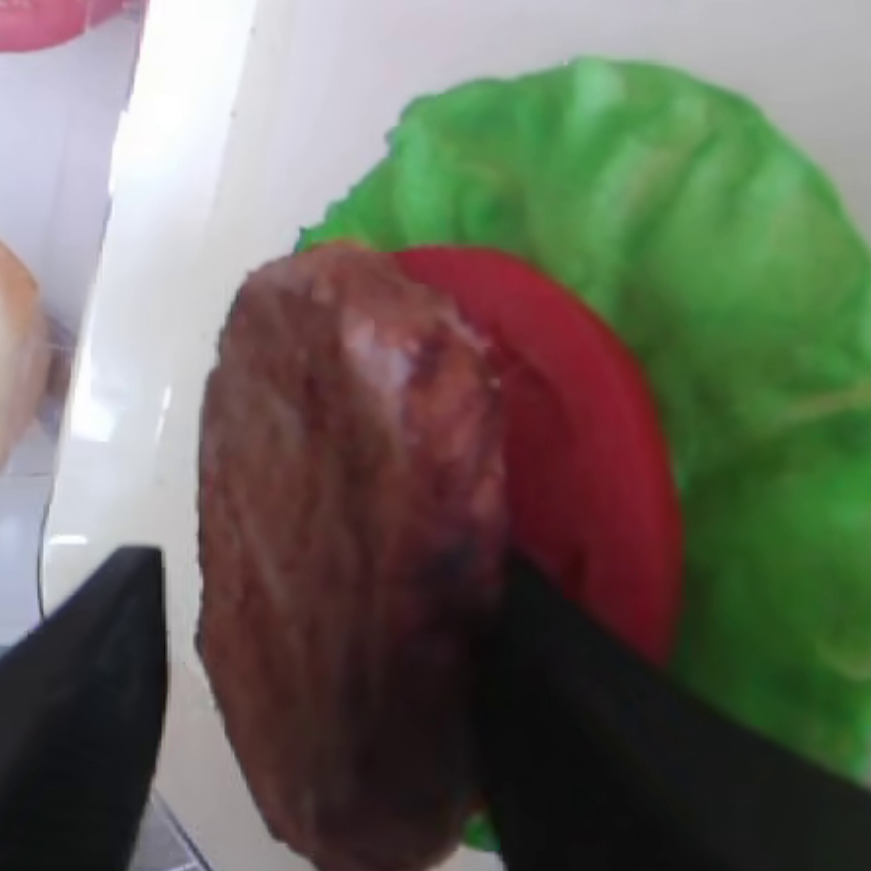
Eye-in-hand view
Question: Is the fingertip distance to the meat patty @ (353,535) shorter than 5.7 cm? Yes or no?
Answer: yes

